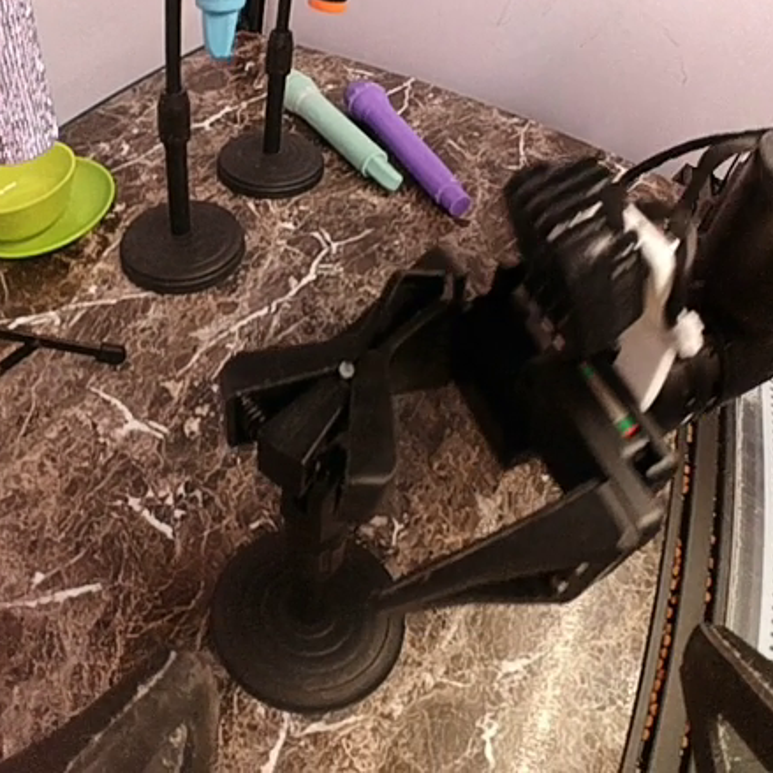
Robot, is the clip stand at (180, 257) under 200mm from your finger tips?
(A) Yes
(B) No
B
